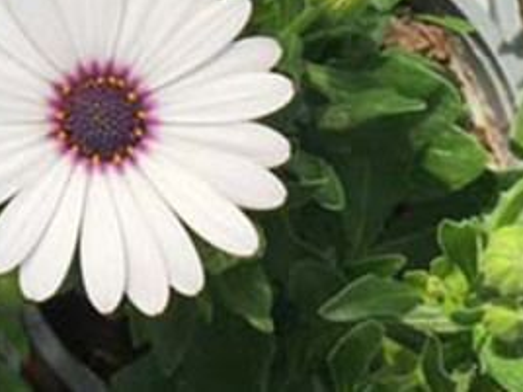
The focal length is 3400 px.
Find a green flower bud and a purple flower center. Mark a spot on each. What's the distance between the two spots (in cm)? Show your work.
Green flower bud: at (510, 262), depth ≈ 59.4 cm
Purple flower center: at (100, 114), depth ≈ 55.2 cm
Gap across the image ≈ 7.4 cm
Depth gap = 59.4 − 55.2 = 4.2 cm
Straight-line distance = √(gap across the image² + depth gap²) = √(7.4² + 4.2²) = 8.5 cm
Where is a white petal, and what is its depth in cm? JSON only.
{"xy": [55, 242], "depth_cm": 54.4}
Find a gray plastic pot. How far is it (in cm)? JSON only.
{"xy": [522, 67], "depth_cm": 71.3}
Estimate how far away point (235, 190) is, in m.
0.55
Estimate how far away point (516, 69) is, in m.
0.71
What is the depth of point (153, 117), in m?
0.56
